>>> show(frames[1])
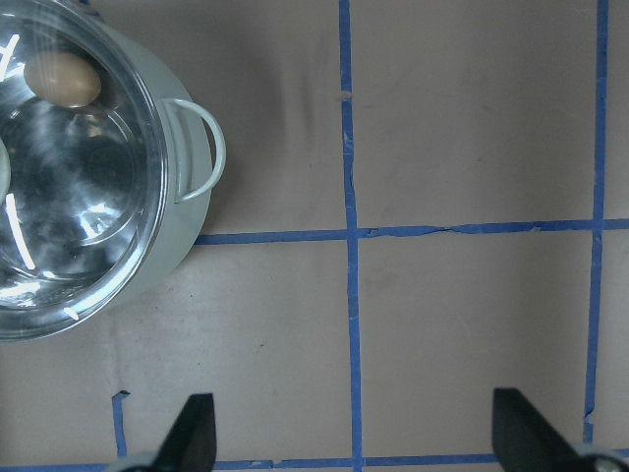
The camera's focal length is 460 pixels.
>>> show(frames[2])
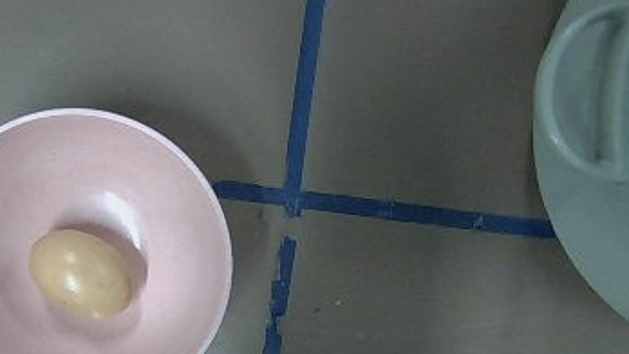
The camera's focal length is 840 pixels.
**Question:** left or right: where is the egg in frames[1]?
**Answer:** left

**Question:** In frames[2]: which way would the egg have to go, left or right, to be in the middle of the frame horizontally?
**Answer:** right

